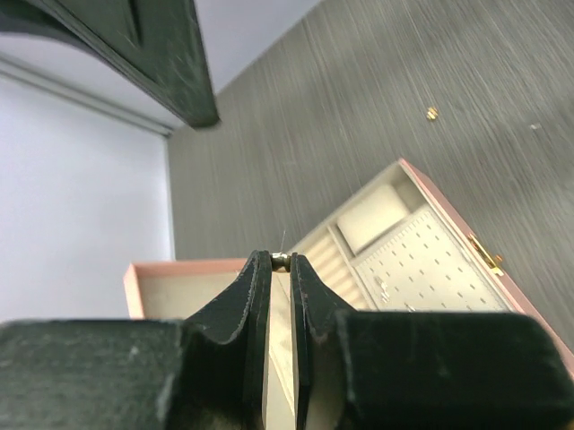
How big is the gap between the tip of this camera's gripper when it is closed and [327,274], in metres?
0.24

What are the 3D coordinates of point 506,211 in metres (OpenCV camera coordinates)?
(0.211, -0.005, 0.337)

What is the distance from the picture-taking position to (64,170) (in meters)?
0.62

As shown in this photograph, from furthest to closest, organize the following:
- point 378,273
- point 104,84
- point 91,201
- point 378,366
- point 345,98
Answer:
1. point 104,84
2. point 91,201
3. point 345,98
4. point 378,273
5. point 378,366

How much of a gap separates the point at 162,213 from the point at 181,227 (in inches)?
3.25

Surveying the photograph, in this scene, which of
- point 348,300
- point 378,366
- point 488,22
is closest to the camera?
point 378,366

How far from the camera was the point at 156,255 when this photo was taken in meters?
0.70

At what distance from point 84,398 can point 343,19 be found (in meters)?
0.59

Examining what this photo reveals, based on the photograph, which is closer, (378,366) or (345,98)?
(378,366)

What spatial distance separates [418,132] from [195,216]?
43.4 centimetres

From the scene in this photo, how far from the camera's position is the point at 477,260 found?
27.3cm

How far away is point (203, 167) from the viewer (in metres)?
0.69

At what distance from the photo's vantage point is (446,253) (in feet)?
0.96

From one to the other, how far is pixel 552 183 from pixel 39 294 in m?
0.66

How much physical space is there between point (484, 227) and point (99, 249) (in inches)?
23.38

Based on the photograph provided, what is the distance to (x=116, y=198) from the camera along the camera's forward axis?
678mm

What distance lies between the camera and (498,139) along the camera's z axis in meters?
0.35

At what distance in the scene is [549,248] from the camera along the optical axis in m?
0.31

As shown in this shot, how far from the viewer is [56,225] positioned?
0.58 meters

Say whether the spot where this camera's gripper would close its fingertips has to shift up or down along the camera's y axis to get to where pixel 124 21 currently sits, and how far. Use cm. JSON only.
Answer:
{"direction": "up", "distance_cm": 9.2}

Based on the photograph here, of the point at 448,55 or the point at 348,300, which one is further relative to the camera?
the point at 448,55

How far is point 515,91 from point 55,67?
72.0 centimetres

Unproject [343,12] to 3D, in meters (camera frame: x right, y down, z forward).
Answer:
(0.083, -0.304, 0.520)

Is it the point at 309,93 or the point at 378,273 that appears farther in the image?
the point at 309,93

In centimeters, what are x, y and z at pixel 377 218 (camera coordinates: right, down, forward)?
(8.7, 0.1, 34.3)

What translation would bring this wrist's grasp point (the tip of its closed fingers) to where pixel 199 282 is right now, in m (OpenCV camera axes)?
(-0.083, 0.046, 0.193)

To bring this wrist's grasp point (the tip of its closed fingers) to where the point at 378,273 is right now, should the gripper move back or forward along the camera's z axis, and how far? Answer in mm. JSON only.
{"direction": "forward", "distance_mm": 183}
